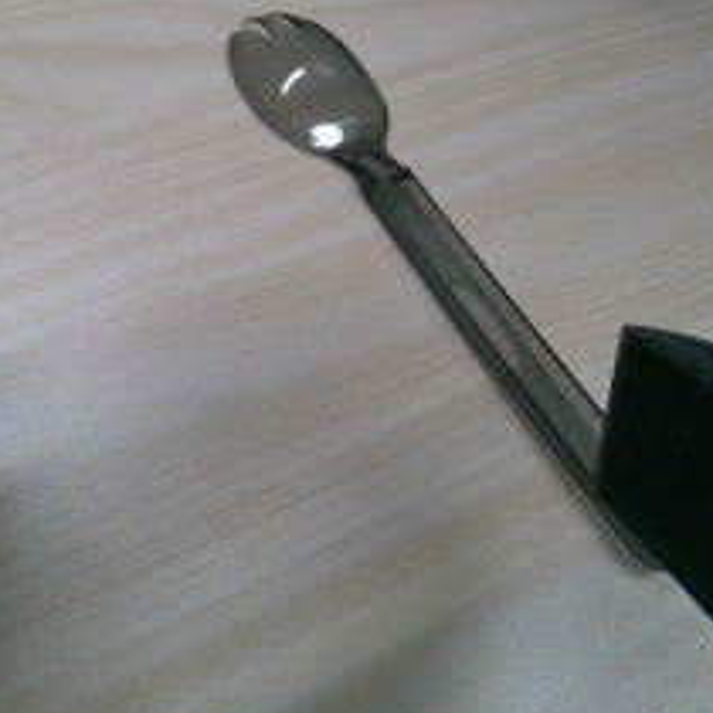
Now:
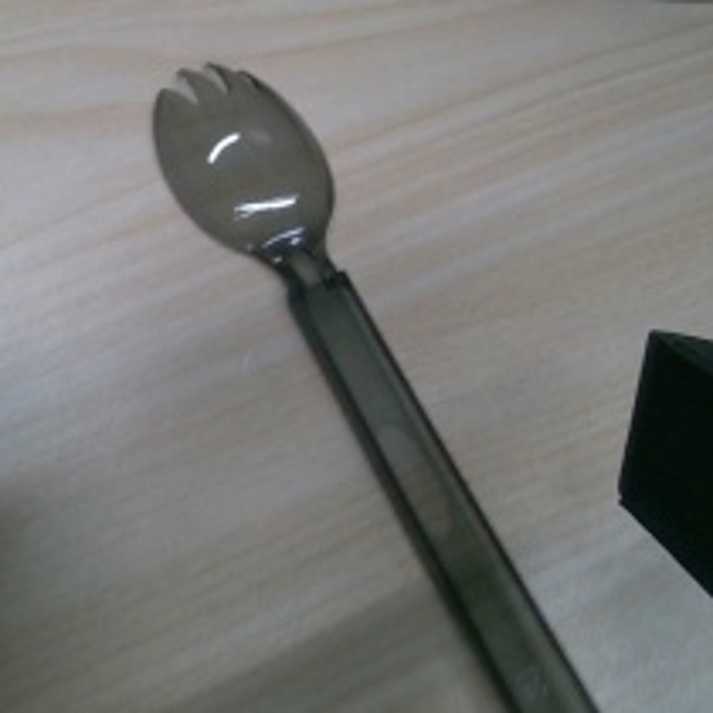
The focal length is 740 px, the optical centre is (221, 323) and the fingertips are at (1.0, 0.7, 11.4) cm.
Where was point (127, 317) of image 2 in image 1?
[227, 201]
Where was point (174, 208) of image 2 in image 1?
[255, 122]
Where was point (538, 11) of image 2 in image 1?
out of view
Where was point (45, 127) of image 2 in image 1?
[137, 58]
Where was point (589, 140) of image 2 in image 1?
[589, 83]
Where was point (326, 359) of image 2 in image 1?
[401, 235]
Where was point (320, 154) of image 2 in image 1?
[374, 84]
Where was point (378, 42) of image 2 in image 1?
[407, 6]
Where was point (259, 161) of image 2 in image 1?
[325, 87]
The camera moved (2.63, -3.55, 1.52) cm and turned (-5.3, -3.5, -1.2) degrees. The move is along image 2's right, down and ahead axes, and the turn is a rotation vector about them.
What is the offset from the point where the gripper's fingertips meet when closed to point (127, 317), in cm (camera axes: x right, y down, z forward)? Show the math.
Match in image 1: (227, 201)
Lens distortion: small
With the camera's turn undone = (227, 201) rotated by (5.3, 3.5, 1.2) degrees = (276, 130)
Shift in y = 130 - 317 = -187 px
Pixels from centre = 130 - 323 = -193 px
Depth = (focal length * move down - pixels from centre * move ahead) / shift = (740 * (-3.55) - (-193) * 1.52) / (-187) = (-2627 - (-293.36)) / (-187) = -2333.64 / (-187) = 12.5 cm
Right of the camera = (x - centre x) * depth / focal length = (127 - 221) * 12.5 / 740 = -1.6 cm
Down from the camera = (y - centre y) * depth / focal length = (317 - 323) * 12.5 / 740 = -0.1 cm
From the fingertips = (right, down, depth) - fingertips = (-1.6, -0.1, 12.5) - (1.0, 0.7, 11.4) = (-2.6, -0.8, 1.1) cm
Between the fingers? maybe
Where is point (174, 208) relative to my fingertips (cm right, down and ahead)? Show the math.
Match in image 1: (255, 122)
Lens distortion: small
With the camera's turn undone = (255, 122) rotated by (5.3, 3.5, 1.2) degrees = (307, 46)
Shift in y = 46 - 208 = -162 px
Pixels from centre = 46 - 323 = -277 px
Depth = (focal length * move down - pixels from centre * move ahead) / shift = (740 * (-3.55) - (-277) * 1.52) / (-162) = (-2627 - (-421.04)) / (-162) = -2205.96 / (-162) = 13.6 cm
Right of the camera = (x - centre x) * depth / focal length = (174 - 221) * 13.6 / 740 = -0.9 cm
Down from the camera = (y - centre y) * depth / focal length = (208 - 323) * 13.6 / 740 = -2.1 cm
From the fingertips = (right, down, depth) - fingertips = (-0.9, -2.1, 13.6) - (1.0, 0.7, 11.4) = (-1.9, -2.8, 2.2) cm
Between the fingers? no
